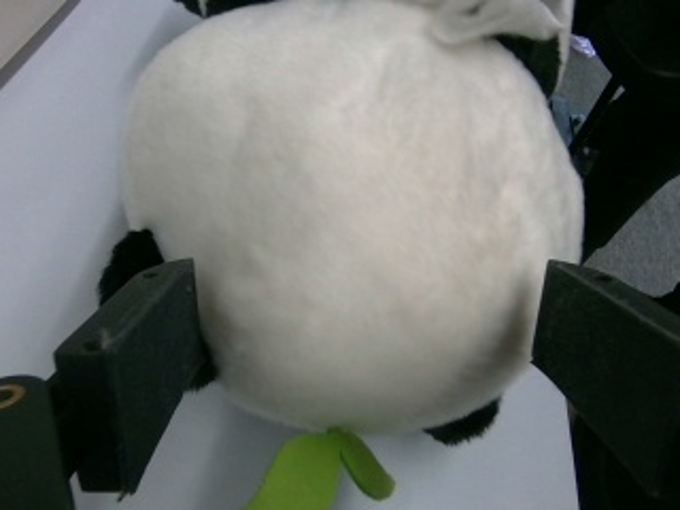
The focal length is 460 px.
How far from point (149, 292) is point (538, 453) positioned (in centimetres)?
16.8

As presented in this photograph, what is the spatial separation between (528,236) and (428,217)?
0.100ft

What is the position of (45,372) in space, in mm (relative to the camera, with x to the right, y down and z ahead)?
(-102, 41, 156)

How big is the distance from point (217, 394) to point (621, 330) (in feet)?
0.446

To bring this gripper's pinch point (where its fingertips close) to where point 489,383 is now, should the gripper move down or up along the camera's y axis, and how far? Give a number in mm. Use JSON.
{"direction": "down", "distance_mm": 23}

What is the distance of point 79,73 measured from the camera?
22.5 centimetres

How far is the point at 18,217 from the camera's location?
0.597 feet

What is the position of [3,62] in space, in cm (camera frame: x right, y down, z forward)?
(-15.4, -8.8, 20.5)

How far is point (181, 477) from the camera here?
0.152 m

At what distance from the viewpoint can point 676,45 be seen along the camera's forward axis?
0.315 m

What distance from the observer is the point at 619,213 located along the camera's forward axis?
1.539ft

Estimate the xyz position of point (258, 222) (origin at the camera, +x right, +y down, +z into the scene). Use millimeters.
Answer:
(-20, -8, 114)

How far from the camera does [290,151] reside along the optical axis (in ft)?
0.366

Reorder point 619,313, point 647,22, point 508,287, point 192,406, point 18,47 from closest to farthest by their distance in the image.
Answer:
point 619,313 < point 508,287 < point 192,406 < point 18,47 < point 647,22

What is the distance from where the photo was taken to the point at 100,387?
6.3cm

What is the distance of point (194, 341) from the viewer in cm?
9.9

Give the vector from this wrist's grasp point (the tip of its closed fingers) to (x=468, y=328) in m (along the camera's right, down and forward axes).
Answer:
(0.025, 0.011, 0.001)

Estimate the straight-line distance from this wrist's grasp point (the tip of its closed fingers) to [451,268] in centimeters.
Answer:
2.1

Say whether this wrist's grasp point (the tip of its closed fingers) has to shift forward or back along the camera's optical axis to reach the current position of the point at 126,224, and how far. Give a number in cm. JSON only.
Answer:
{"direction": "forward", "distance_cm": 7.8}

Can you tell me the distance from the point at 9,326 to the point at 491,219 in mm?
167

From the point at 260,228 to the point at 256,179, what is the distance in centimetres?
1.2

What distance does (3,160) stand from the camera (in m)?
0.193

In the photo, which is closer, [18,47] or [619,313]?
[619,313]

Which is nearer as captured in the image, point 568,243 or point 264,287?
point 264,287

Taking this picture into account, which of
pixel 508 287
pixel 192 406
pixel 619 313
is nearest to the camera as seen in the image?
pixel 619 313

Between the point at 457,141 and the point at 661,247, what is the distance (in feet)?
4.610
